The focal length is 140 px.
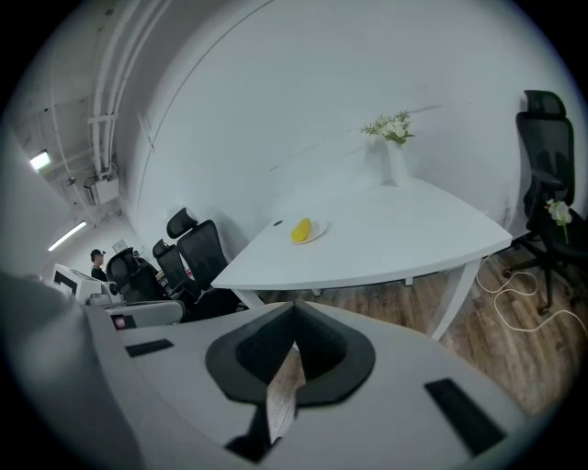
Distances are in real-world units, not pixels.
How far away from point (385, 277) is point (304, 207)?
2.356 ft

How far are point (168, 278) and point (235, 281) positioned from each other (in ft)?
5.305

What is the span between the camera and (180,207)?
1375 mm

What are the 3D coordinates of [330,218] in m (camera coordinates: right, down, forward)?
(0.146, -0.062, 0.574)

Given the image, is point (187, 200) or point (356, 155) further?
point (187, 200)

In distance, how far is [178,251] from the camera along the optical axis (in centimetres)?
114.9

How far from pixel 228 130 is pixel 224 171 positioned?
0.298m

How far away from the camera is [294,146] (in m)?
0.719

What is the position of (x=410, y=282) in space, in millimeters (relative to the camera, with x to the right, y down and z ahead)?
(894, 381, 874)

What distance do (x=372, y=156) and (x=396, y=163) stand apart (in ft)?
0.523

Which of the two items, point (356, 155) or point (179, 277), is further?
point (179, 277)

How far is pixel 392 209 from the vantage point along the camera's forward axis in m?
0.408

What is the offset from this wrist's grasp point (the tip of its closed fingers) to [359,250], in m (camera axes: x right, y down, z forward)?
(0.164, -0.012, 0.217)

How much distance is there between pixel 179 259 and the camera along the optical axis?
3.988ft

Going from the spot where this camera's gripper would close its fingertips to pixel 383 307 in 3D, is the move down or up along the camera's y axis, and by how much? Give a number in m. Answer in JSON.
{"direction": "down", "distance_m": 0.493}

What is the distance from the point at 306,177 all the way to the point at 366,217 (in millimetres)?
478

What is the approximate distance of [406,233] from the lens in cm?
28.7

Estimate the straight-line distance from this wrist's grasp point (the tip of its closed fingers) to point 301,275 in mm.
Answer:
240

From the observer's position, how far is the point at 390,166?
0.611m

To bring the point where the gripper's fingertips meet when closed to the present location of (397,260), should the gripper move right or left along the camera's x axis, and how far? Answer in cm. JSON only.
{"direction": "right", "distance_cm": 21.0}

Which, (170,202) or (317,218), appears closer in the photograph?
(317,218)

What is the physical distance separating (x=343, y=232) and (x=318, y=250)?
3.99 inches

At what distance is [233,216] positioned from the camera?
113.9 centimetres

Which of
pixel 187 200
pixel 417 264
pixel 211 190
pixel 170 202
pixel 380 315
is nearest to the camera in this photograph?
pixel 417 264

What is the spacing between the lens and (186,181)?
3.700 ft

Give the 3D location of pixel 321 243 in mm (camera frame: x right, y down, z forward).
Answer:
(80, 32, 435)

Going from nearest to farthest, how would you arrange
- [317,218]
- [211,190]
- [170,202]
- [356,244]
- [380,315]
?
[356,244], [317,218], [380,315], [211,190], [170,202]
